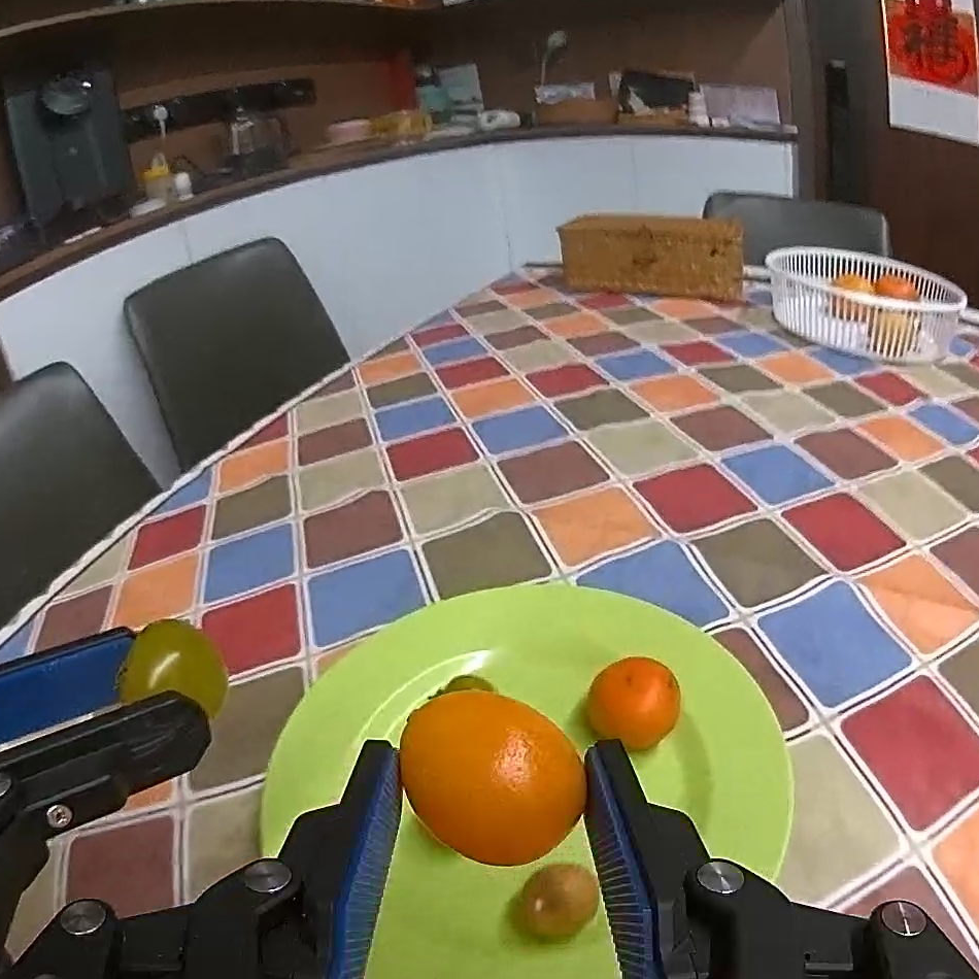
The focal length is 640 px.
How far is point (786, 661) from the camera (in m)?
0.295
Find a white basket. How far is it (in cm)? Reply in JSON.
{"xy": [863, 324], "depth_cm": 57.9}
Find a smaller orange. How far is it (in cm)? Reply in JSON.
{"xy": [634, 705], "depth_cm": 24.9}
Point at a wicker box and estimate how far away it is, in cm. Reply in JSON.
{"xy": [628, 254], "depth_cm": 76.5}
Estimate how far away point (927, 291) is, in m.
0.618
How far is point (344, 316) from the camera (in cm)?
130.5
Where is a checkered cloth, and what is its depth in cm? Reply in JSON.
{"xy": [937, 566], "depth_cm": 32.8}
